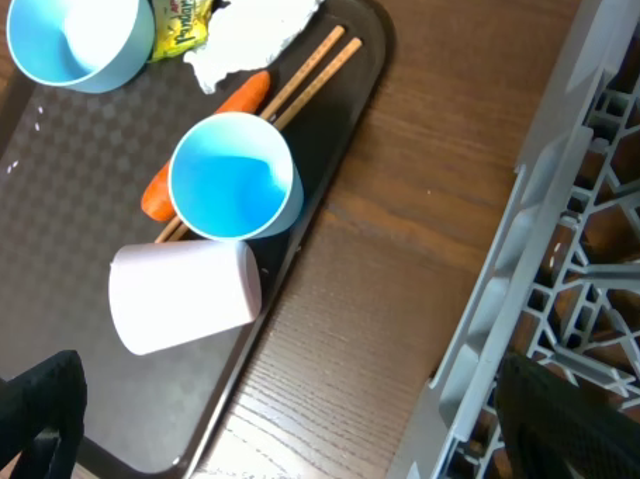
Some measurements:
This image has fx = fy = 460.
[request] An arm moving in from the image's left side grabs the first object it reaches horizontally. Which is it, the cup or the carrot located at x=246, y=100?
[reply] the cup
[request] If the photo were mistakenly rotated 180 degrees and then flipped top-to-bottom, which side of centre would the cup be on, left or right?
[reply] right
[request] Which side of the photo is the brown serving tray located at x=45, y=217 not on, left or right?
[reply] right
